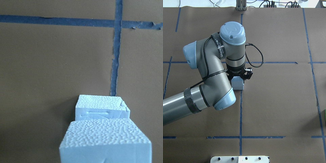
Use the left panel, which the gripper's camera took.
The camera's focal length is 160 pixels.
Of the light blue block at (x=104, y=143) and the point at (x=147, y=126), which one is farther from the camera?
The point at (x=147, y=126).
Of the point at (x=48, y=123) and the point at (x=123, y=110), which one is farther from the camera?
The point at (x=48, y=123).
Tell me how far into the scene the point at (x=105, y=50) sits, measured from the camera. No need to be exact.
22 cm.
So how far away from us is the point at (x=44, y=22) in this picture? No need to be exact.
22 cm.
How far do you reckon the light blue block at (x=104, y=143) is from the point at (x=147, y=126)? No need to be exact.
15 cm.
